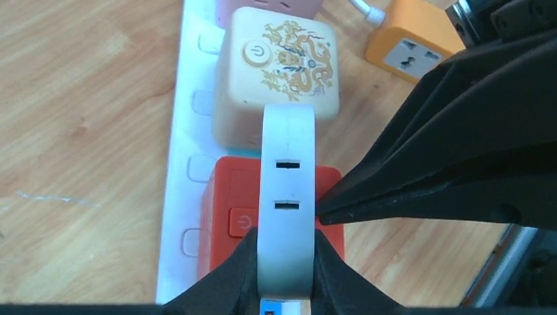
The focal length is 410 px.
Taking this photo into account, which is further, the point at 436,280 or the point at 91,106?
the point at 436,280

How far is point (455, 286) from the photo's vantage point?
11.26 inches

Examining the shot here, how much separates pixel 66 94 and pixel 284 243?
0.206 meters

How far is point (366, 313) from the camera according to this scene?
7.3 centimetres

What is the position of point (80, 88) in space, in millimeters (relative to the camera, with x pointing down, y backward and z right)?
(-43, -262, -124)

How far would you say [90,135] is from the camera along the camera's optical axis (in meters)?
0.255

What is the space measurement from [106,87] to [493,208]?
0.774ft

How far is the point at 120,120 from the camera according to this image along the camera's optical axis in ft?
0.861

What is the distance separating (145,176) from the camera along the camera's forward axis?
0.255 meters

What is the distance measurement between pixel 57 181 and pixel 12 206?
26mm

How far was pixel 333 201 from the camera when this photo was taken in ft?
0.531

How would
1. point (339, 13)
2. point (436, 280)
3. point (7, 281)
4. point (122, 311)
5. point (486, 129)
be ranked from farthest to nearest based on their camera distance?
point (339, 13) > point (436, 280) > point (7, 281) > point (486, 129) > point (122, 311)

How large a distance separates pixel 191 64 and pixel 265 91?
0.083 m

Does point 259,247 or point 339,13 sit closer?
point 259,247

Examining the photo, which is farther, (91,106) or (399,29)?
(399,29)

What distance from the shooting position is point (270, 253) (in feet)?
0.372

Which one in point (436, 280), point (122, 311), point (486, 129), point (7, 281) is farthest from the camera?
point (436, 280)

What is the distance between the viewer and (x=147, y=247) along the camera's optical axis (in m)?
0.241

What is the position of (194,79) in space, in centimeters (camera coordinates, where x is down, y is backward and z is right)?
(-4.7, -25.3, -5.0)

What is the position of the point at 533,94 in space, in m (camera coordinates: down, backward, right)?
(-0.014, -0.088, 0.055)

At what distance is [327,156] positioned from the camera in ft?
0.961

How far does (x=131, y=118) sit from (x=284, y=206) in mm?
179
